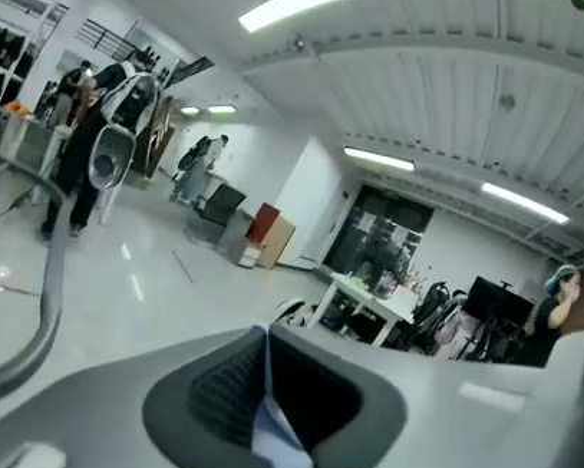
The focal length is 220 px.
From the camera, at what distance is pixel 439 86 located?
1800 mm

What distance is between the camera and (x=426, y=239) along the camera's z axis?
14.526ft

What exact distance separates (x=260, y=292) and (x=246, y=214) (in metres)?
1.330

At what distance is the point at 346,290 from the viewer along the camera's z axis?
1645 millimetres

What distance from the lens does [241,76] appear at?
3.015 meters

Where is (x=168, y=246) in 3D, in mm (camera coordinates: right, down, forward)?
(-1503, 165, 2397)

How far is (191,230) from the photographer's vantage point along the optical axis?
3505mm

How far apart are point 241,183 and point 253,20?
2971mm

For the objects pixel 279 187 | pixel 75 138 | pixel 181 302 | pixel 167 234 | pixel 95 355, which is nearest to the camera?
pixel 95 355

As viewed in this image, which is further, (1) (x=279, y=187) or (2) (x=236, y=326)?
(1) (x=279, y=187)

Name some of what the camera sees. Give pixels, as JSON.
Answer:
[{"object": "blue cloth", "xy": [283, 441]}]

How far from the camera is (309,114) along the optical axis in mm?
3656

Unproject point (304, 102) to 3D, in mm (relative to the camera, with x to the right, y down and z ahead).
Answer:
(275, -2342, 3498)

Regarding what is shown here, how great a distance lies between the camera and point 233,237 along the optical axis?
3.389 m

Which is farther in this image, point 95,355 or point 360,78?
point 360,78

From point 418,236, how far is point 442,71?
350.2 cm

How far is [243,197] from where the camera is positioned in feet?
10.414

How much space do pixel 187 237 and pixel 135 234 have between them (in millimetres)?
977
